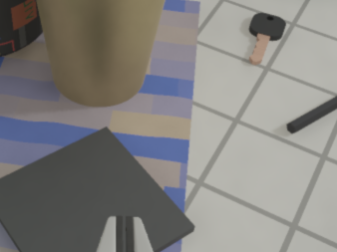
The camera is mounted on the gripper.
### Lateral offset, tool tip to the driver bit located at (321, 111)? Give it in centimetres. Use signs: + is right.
+9.6

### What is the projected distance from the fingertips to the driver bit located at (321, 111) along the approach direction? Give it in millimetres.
122

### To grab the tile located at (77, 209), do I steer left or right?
left

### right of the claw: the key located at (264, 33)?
yes

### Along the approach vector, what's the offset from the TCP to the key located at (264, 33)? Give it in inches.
6.8

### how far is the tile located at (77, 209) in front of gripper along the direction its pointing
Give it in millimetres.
68

